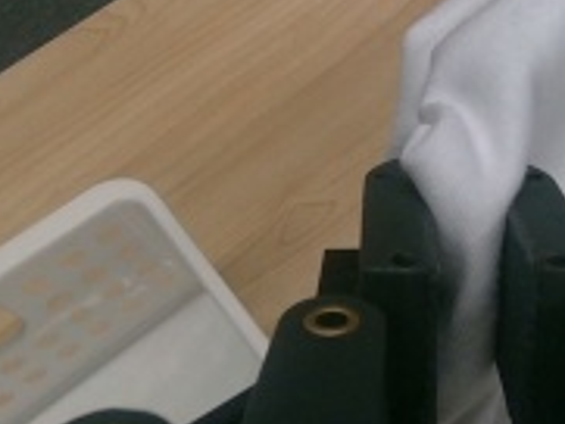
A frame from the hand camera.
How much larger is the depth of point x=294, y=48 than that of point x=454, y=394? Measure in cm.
Depth-wise, point x=294, y=48 exceeds point x=454, y=394 by 27.1 centimetres.
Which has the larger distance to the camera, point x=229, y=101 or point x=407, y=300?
Of point x=229, y=101 and point x=407, y=300, the one farther from the camera is point x=229, y=101.
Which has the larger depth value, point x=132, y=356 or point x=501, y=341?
Of point x=132, y=356 and point x=501, y=341, the one sitting further away is point x=132, y=356.
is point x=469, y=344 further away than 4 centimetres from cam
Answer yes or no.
yes
